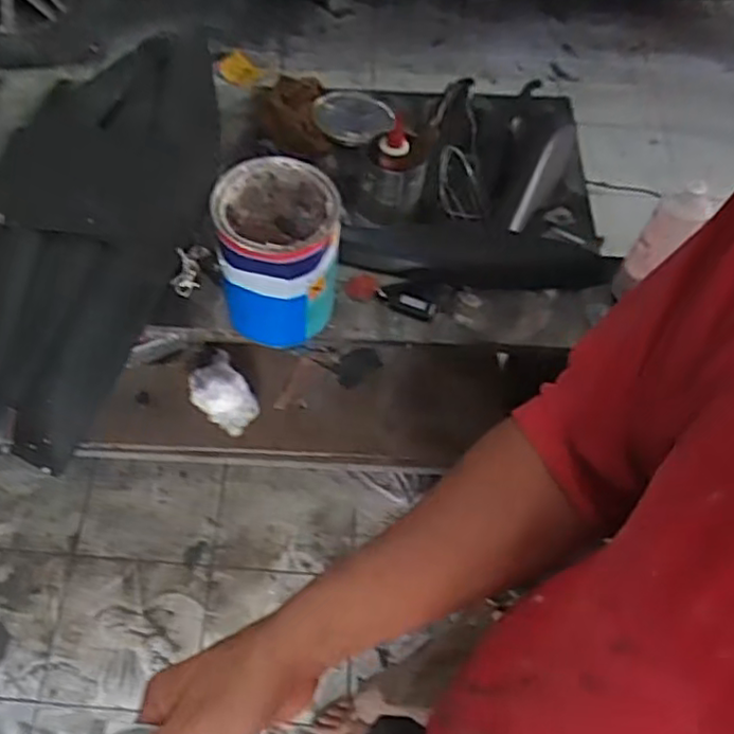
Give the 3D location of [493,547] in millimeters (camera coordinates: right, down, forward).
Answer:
(73, 106, 414)

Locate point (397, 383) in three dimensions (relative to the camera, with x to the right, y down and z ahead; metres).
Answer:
(0.067, 0.043, 1.657)

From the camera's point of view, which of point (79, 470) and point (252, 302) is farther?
point (79, 470)

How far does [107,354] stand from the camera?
41.52 inches

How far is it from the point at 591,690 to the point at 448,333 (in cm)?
85.9

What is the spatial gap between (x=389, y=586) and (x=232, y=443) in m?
1.17

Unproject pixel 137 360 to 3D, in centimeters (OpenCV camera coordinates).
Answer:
(-54.6, -1.5, 161.8)

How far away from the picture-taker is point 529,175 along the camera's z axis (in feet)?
4.31

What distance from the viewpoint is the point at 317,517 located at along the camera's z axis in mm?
1608

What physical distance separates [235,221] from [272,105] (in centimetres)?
51.1

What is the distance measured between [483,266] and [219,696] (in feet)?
3.02

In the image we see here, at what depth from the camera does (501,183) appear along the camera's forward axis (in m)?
1.33

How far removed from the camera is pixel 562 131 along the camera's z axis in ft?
4.48

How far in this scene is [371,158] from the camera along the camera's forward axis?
123.7 cm

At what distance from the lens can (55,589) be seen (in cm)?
146.3

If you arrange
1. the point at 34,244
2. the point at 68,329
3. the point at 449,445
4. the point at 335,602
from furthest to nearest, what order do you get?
the point at 449,445 → the point at 34,244 → the point at 68,329 → the point at 335,602

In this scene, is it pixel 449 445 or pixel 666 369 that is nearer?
pixel 666 369

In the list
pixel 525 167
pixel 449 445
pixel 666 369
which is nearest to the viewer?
pixel 666 369

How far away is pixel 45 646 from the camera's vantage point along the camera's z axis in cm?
138.8

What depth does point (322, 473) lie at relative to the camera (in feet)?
5.39

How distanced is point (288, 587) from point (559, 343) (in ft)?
2.59

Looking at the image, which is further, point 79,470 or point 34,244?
point 79,470

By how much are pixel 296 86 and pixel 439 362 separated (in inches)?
26.64
